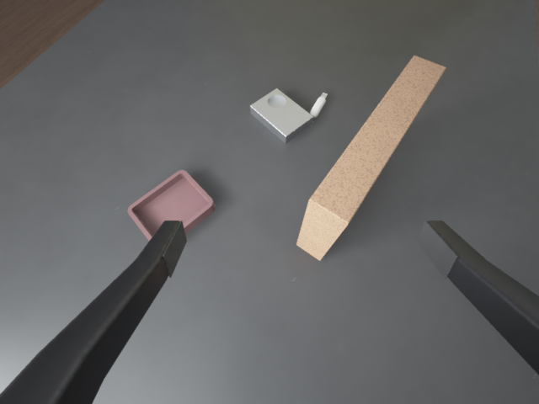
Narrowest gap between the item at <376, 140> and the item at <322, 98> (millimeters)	86
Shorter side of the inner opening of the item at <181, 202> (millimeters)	62
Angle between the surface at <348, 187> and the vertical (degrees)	90
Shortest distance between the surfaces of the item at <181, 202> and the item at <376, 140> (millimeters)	115
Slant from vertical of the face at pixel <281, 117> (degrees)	90
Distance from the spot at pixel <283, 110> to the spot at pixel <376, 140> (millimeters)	200
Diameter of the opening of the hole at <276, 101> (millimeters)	28
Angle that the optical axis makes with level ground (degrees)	65
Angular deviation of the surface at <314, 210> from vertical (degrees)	0
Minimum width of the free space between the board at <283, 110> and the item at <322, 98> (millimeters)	5
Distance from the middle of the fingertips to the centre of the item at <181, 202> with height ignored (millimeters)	170
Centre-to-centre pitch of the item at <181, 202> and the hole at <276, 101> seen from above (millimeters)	222
